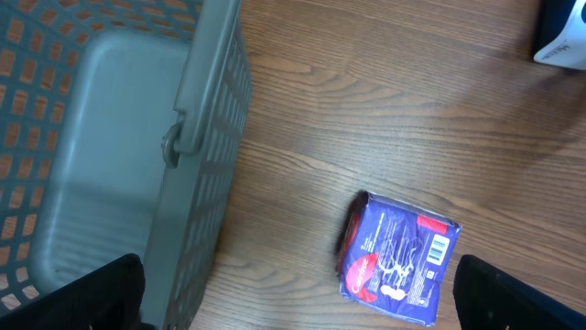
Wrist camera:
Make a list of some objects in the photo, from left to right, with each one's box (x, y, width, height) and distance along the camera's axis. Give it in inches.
- gray plastic basket: [0, 0, 251, 329]; 16.3 in
- purple snack package: [337, 192, 124, 134]; 13.6 in

